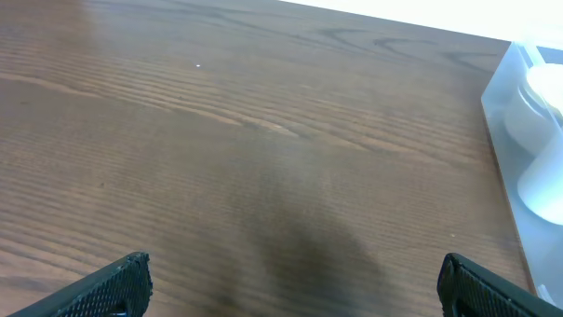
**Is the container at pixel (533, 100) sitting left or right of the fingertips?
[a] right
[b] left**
a

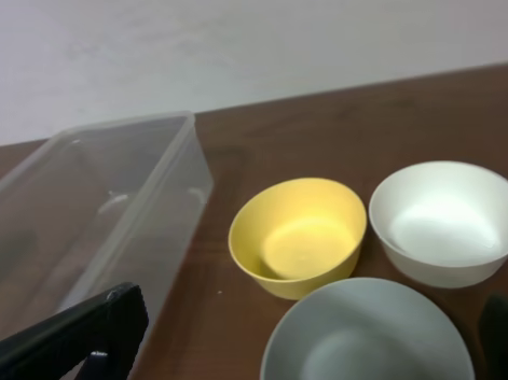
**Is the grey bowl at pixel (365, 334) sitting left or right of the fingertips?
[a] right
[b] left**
a

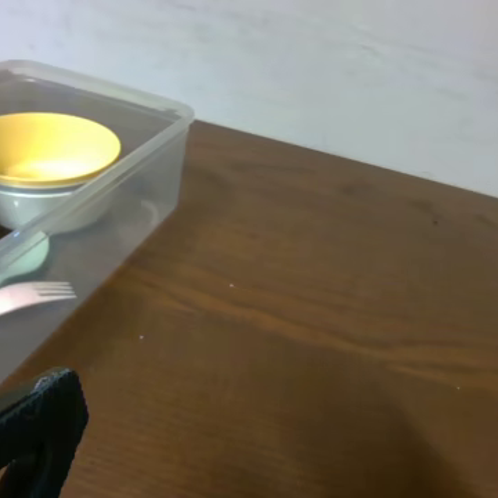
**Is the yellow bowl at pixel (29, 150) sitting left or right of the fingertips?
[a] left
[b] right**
a

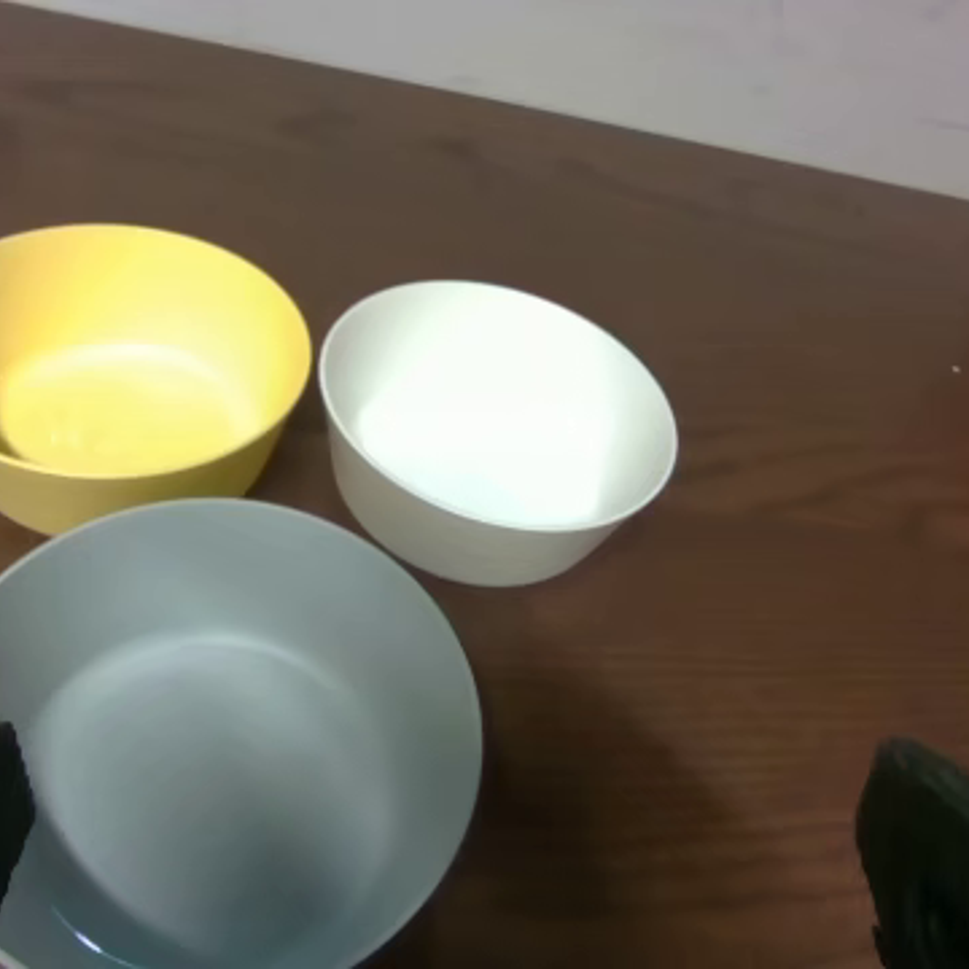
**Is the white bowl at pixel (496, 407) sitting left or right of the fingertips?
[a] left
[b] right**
b

